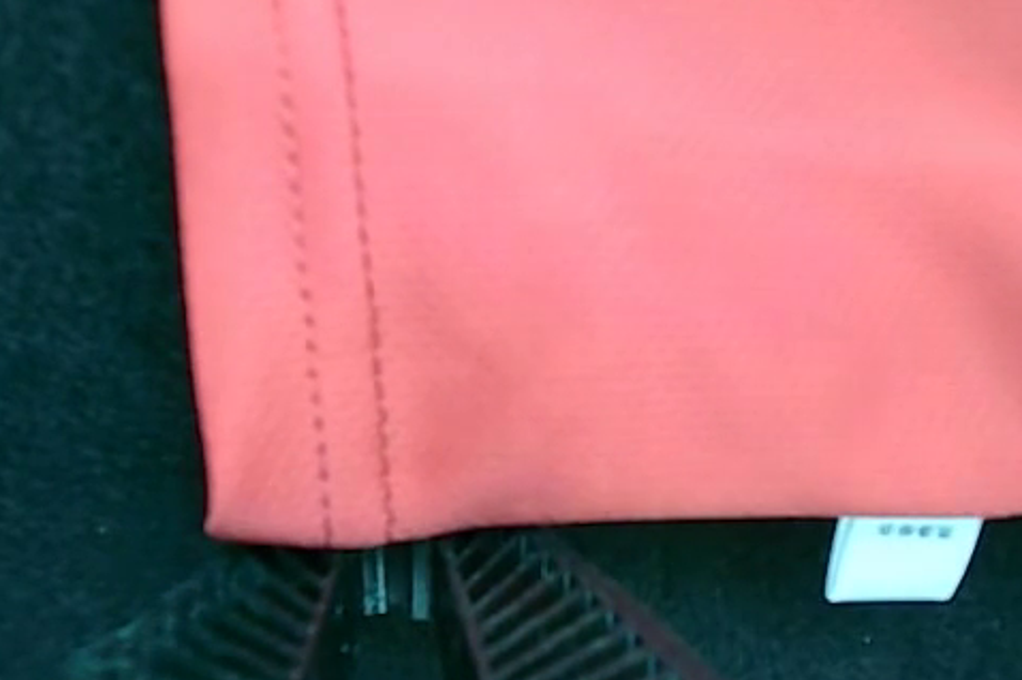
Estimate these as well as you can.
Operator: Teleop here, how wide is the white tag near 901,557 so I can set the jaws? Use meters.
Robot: 0.017 meters.
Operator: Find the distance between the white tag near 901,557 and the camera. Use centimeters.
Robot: 11.8 centimeters.
